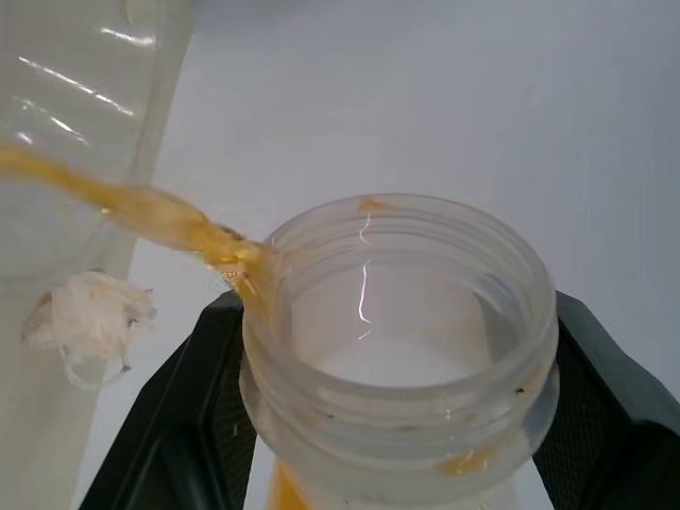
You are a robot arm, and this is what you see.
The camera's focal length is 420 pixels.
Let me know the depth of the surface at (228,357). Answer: 68 millimeters
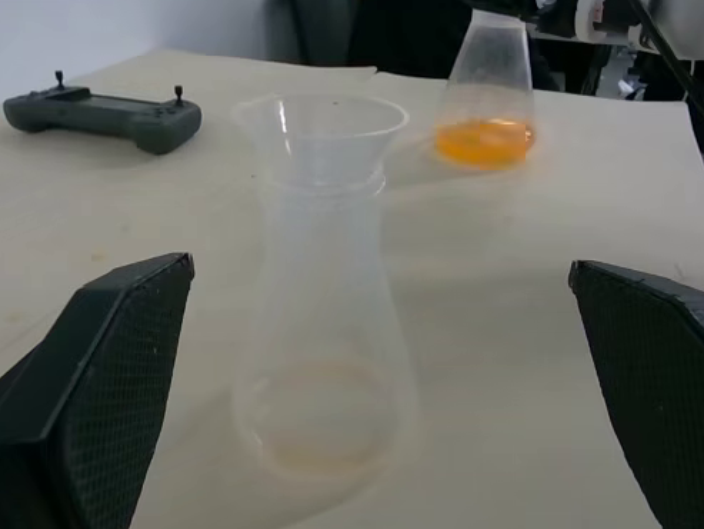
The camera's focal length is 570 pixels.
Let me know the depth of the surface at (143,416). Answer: 77 millimeters
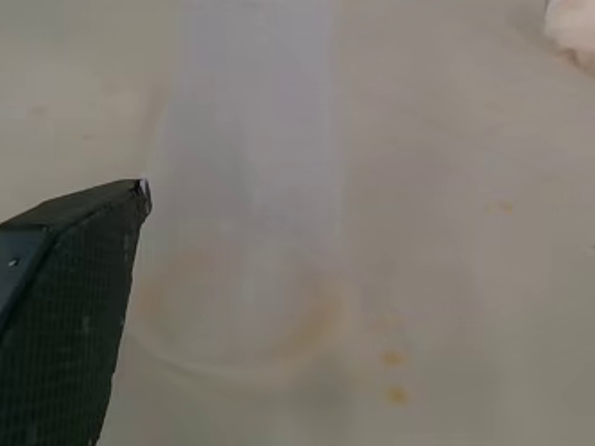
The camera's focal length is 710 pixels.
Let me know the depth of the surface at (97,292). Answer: 85 millimeters
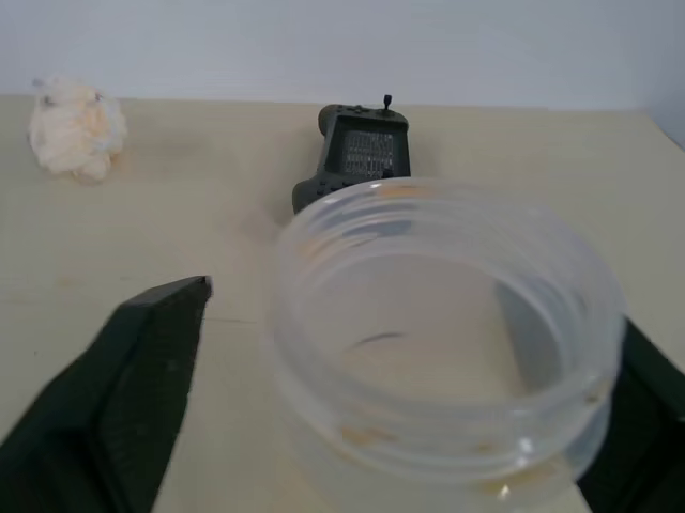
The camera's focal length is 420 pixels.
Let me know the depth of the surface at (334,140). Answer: 383 millimeters
